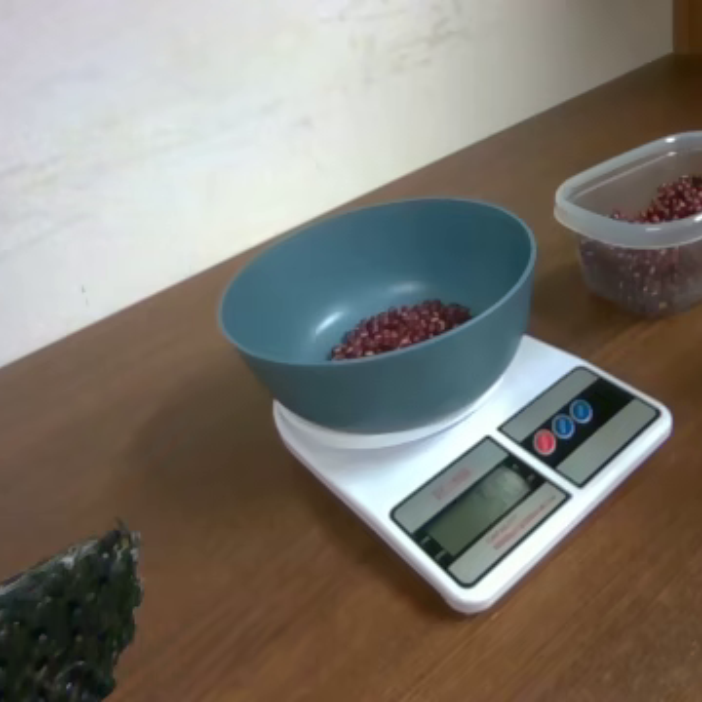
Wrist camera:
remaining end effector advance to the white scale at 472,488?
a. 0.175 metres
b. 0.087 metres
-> a.
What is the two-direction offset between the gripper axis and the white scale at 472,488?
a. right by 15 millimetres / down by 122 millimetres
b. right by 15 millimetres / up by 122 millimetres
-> a.
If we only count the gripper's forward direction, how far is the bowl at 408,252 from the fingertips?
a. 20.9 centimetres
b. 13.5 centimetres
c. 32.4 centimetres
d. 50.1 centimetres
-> c.
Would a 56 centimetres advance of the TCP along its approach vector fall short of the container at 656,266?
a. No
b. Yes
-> a.
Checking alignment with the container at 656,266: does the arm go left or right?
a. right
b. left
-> a.
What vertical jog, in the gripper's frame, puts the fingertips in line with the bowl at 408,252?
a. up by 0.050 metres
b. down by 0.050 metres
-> b.
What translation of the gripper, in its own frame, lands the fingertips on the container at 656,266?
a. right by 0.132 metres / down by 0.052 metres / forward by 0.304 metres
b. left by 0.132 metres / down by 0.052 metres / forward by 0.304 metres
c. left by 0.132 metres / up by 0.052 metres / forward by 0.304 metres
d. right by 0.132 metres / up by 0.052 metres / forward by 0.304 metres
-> a.
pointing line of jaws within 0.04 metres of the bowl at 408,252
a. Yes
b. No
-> b.
